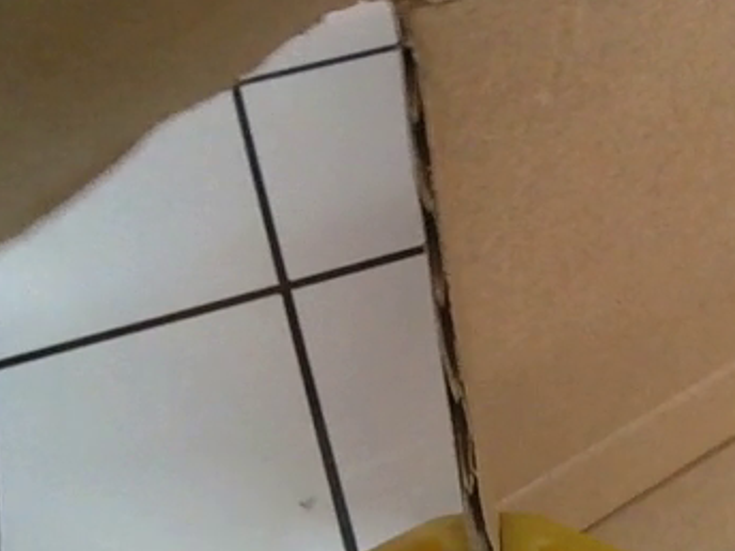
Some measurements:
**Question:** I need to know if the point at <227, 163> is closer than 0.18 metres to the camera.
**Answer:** No.

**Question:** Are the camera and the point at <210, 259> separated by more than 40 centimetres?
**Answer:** No.

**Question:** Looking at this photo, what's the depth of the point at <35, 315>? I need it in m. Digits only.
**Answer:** 0.303

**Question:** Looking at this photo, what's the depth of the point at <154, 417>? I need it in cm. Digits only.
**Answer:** 27.9

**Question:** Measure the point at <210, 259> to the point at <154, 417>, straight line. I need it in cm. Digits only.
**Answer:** 6.0

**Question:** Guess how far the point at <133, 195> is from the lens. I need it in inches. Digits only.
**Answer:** 12.8

